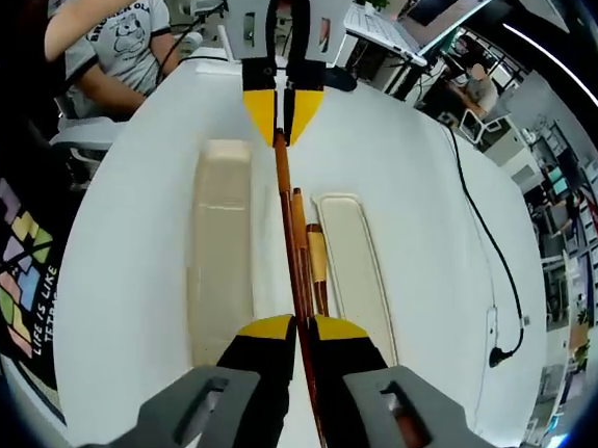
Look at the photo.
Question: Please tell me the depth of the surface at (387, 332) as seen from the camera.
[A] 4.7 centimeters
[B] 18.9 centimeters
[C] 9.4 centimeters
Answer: [B]

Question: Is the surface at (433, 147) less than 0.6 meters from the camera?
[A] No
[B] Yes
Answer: [B]

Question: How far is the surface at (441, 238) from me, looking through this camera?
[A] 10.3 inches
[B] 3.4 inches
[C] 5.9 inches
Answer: [A]

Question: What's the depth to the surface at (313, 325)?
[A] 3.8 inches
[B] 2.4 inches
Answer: [A]

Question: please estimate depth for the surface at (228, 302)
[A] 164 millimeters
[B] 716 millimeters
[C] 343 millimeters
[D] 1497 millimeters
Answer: [A]

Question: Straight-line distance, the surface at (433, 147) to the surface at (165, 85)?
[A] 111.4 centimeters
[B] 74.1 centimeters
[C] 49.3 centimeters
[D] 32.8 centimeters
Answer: [C]

